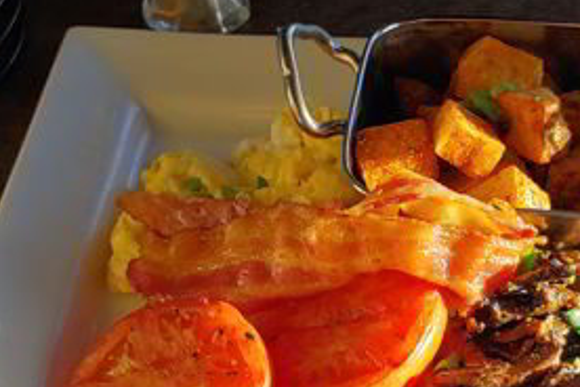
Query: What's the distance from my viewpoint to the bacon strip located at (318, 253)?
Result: 51 cm from the camera.
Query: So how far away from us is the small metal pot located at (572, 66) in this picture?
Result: The small metal pot located at (572, 66) sits about 59 cm away.
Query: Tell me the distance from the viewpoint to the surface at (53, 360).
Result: It's roughly 53 cm from the lens.
